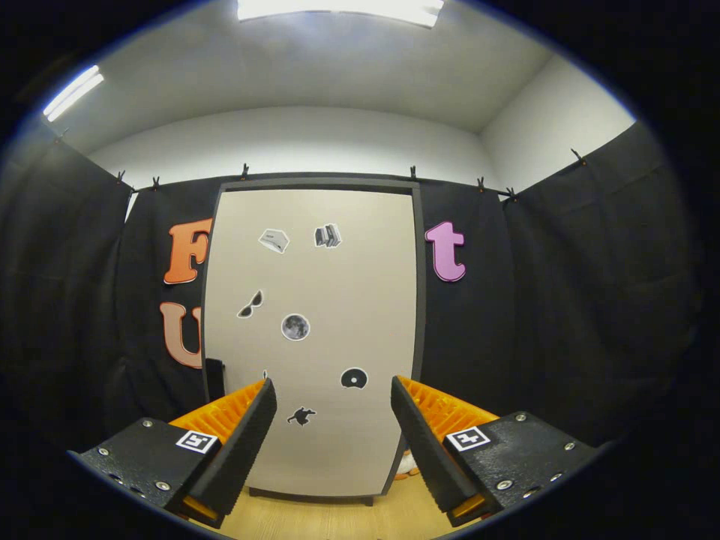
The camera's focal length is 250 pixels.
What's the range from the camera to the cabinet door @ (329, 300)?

Somewhere near 37.2 cm.

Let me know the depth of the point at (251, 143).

It's 120.0 cm away.

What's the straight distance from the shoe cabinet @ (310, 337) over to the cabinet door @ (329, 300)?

Roughly 7.3 cm.

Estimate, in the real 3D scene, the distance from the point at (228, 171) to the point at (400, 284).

Estimated: 126.6 cm.

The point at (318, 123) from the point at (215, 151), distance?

Approximately 68.2 cm.

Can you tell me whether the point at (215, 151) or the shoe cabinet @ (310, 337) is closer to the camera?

The shoe cabinet @ (310, 337) is in front.

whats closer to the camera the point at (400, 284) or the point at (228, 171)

The closer one is the point at (400, 284).

